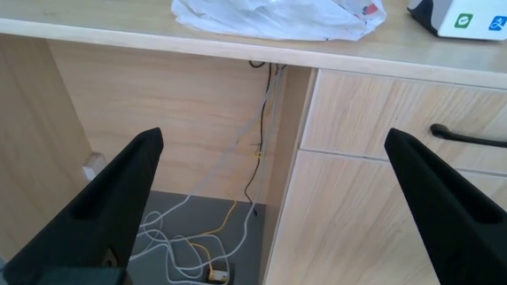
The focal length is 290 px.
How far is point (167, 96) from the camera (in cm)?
96.1
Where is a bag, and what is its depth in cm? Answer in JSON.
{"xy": [273, 5], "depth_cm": 28.6}
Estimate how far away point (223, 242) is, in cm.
114.7
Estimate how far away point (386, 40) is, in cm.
35.7
